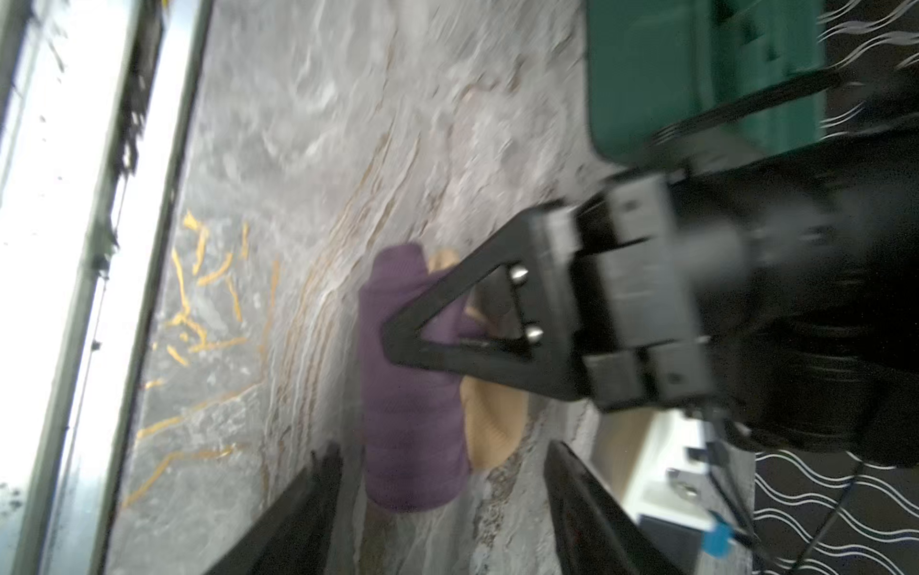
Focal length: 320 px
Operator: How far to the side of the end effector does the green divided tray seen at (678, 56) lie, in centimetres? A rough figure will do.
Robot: 15 cm right.
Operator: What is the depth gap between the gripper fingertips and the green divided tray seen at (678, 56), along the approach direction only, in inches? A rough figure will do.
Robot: About 7 in along the axis.
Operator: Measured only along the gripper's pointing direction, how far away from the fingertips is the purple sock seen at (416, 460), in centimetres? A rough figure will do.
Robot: 3 cm more.
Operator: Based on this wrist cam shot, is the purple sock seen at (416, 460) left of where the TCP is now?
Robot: Yes
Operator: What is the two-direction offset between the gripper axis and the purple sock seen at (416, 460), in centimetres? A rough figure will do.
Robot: You'd move 1 cm left and 4 cm down.
